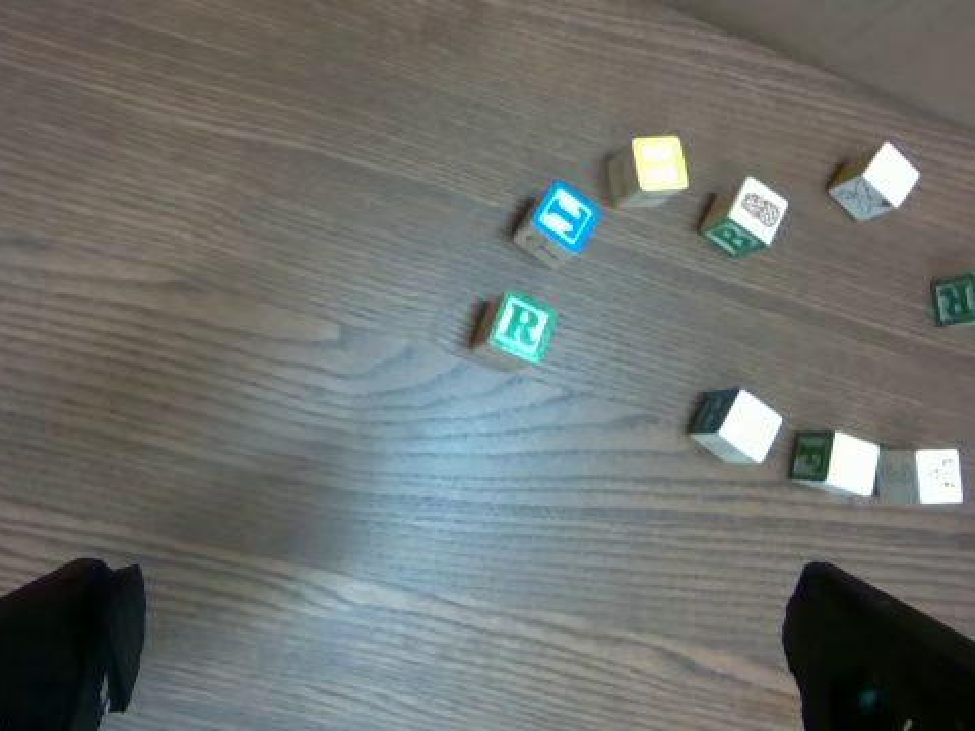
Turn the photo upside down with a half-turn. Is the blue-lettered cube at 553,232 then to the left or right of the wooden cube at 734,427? Right
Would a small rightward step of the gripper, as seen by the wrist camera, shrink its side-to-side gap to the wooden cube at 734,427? Yes
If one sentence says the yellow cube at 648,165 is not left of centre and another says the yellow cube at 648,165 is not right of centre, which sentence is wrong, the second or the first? The second
